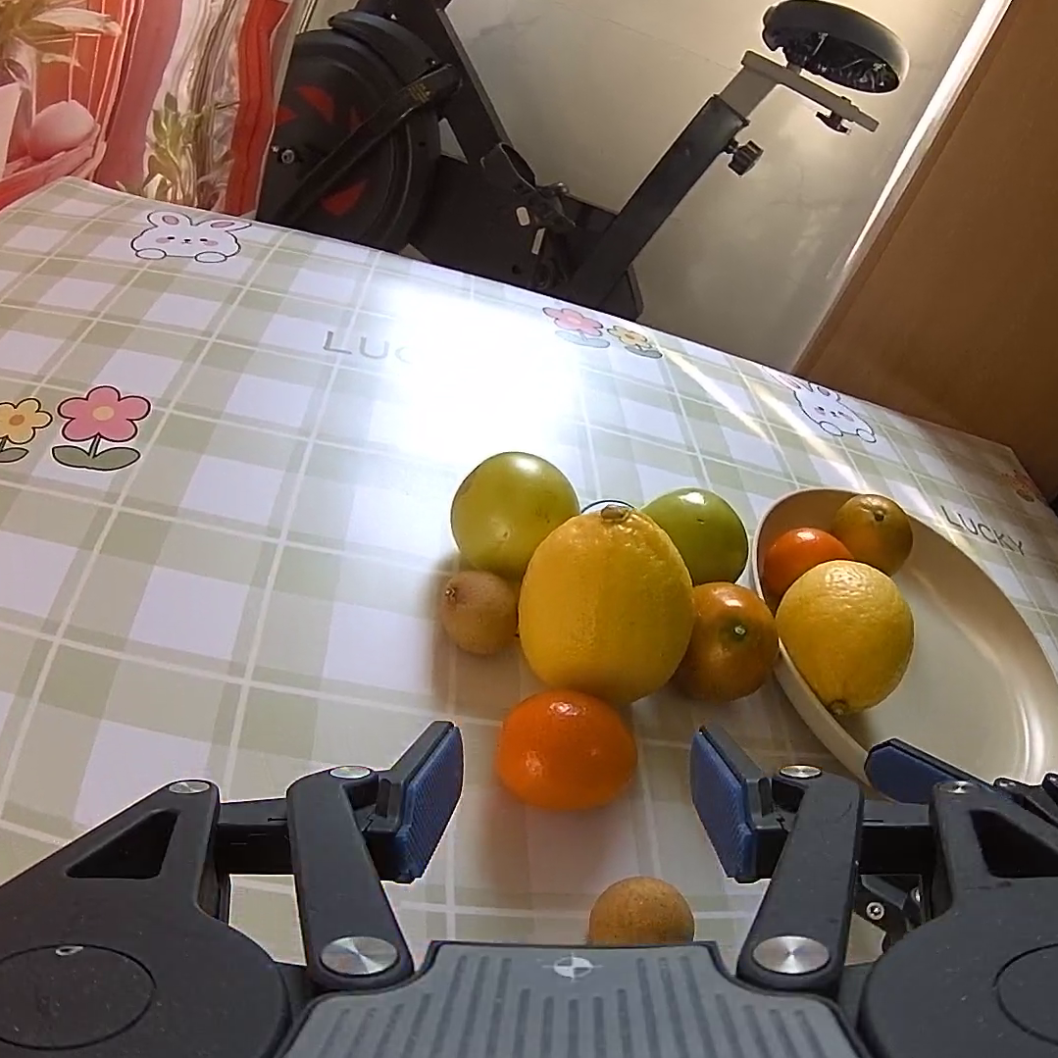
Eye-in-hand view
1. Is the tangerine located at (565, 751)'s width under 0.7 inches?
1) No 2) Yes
1)
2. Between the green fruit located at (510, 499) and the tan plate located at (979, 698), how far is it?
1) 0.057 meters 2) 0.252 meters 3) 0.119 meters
2)
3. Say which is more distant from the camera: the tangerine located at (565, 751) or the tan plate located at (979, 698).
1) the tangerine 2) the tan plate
2)
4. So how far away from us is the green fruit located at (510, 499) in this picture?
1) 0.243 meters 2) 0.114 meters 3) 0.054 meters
1)
